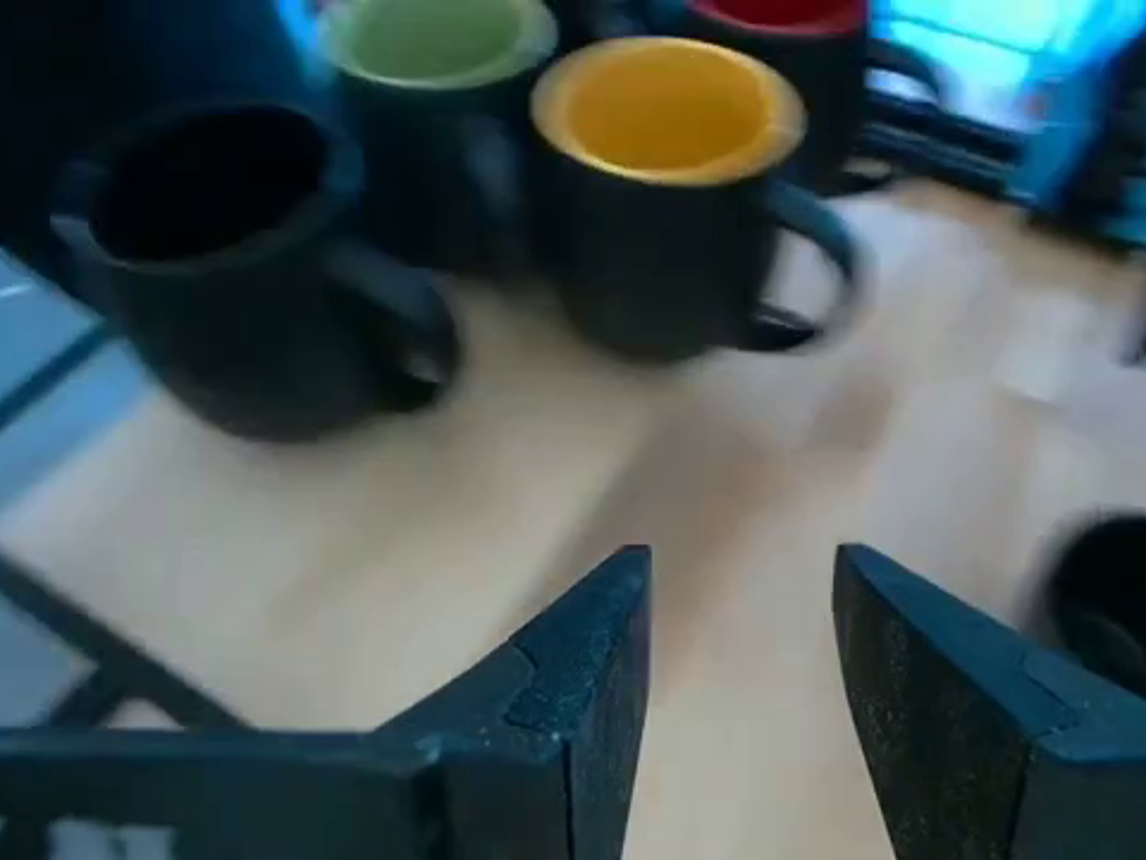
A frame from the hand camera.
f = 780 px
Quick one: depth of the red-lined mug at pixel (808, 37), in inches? ~12.2 in
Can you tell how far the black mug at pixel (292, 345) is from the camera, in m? ~0.255 m
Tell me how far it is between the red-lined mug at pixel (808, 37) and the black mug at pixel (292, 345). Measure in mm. ~230 mm
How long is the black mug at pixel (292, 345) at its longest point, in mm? ~121 mm
